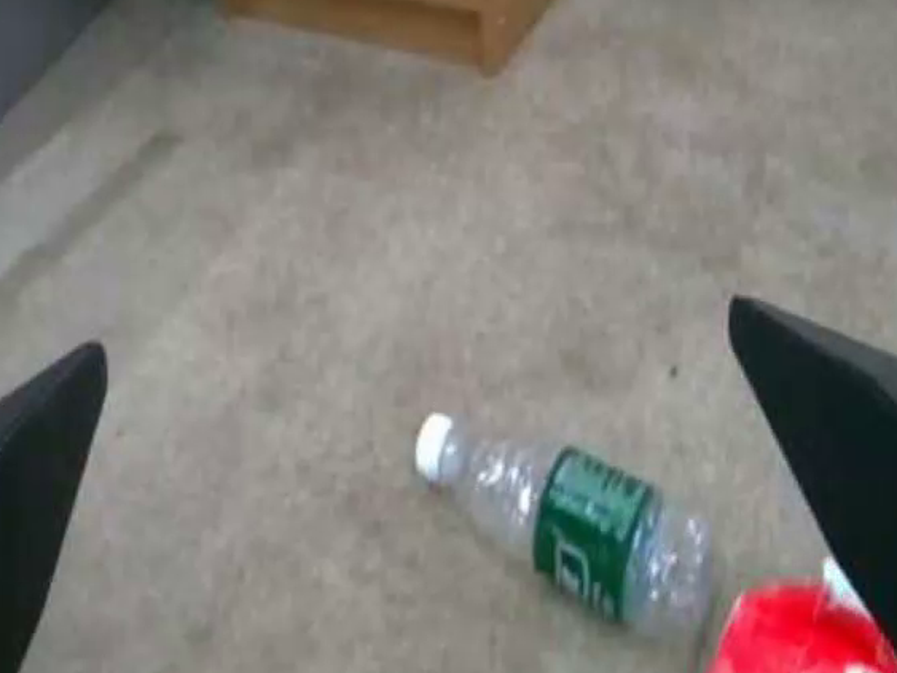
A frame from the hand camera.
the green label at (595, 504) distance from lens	43 cm
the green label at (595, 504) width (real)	5 cm
